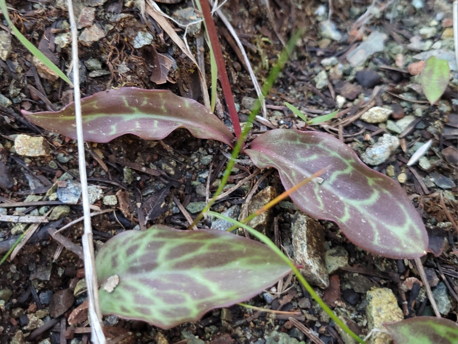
- Which is the more distant of the twig located at <246, 60> and the erythronium plant located at <207, 263>?
= twig
- The small pebble located at <376, 114> closer than the gray rock located at <309, 249>?
= Nope
- distance from camera to the small stick located at <426, 286>? (in mm) Roughly is fine. Number only.
= 182
- Distance from camera to the mottled leaf located at <134, 116> minus distance to pixel <136, 291>: what is it? (in mm) Roughly is fine. Number only.
= 28
- what's the real distance the mottled leaf located at <134, 116> to the small pebble located at <376, 114>
(in mm) Roughly is fine. Number only.
= 108
- Is the gap between the camera and pixel <155, 172> smaller than 500 mm?
= Yep
- What's the depth to pixel <376, 190>? (in mm) Roughly is fine. Number only.
= 186
- Taking 80 mm as the threshold, is pixel <30, 103> beyond it from the camera?
= Yep
